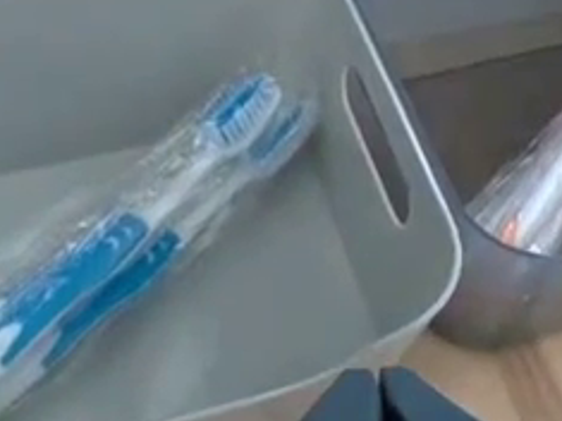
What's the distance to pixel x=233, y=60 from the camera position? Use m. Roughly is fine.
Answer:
0.28 metres or so.
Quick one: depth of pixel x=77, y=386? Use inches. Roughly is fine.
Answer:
Approximately 10 inches.
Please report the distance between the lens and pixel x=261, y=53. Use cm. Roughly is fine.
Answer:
Close to 27 centimetres.
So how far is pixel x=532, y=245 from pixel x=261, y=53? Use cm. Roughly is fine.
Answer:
I get 11 centimetres.
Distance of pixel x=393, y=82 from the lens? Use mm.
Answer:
Estimated at 223 millimetres.
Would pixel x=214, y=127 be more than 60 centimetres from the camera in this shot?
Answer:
no
